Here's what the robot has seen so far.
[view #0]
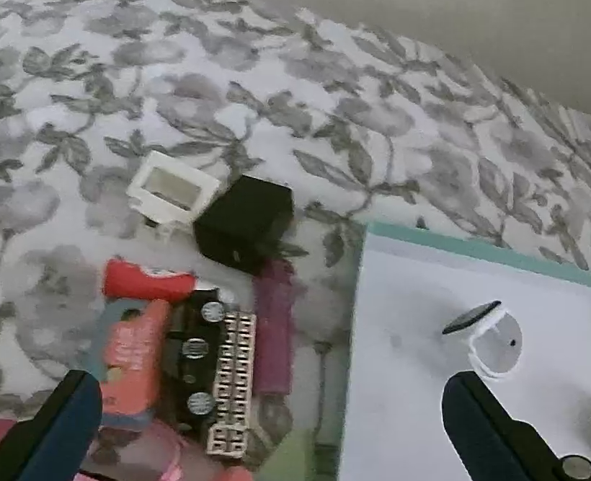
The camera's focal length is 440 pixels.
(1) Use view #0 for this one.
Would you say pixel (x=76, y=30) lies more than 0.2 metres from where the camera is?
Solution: Yes.
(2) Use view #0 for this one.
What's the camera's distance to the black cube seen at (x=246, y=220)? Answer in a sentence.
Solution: The black cube seen at (x=246, y=220) sits about 0.252 metres away.
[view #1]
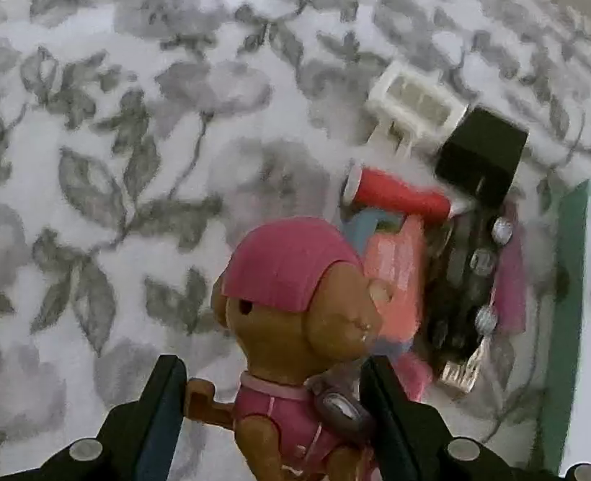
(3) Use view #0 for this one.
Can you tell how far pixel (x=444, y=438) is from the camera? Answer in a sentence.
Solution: That's 0.231 metres.
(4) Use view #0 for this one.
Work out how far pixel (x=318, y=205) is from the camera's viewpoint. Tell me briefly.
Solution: Around 0.304 metres.
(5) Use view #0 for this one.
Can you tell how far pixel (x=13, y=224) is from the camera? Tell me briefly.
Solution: Close to 0.253 metres.
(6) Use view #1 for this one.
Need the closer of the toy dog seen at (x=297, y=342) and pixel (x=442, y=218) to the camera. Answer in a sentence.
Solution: I'd say the toy dog seen at (x=297, y=342).
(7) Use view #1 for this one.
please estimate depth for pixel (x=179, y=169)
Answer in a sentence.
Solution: Its depth is about 0.221 metres.
